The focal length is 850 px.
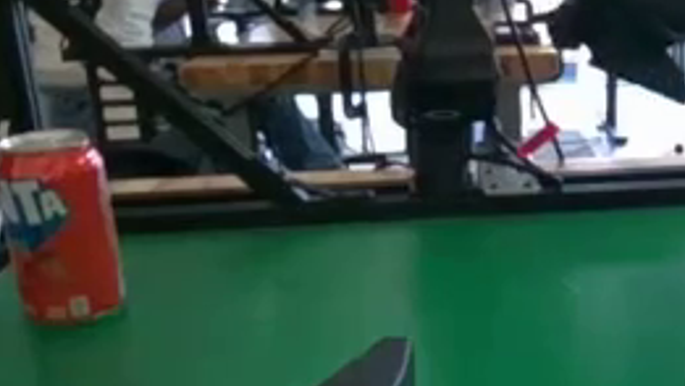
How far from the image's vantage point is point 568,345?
20.16 inches

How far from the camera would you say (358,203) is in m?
0.770

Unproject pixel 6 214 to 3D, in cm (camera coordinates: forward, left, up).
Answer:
(60.5, 21.6, -1.5)

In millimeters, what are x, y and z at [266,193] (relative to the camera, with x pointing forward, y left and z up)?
(790, 64, -1)

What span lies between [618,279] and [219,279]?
0.978 feet

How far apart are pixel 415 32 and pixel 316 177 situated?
0.631 ft

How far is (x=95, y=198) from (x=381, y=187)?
0.287 metres

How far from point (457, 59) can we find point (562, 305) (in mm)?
245

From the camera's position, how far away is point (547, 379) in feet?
1.554

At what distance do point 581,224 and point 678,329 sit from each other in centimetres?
20.9

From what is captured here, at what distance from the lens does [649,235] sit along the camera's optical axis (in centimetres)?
67.4

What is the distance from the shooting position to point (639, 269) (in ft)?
2.008

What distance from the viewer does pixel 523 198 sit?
0.751m

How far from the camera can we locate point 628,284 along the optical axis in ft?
1.930

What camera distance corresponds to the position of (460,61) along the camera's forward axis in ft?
2.333

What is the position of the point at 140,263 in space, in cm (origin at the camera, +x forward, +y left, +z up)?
(71.1, 15.6, -5.8)

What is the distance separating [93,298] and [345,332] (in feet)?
0.593

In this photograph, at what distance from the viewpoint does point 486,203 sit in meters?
0.755
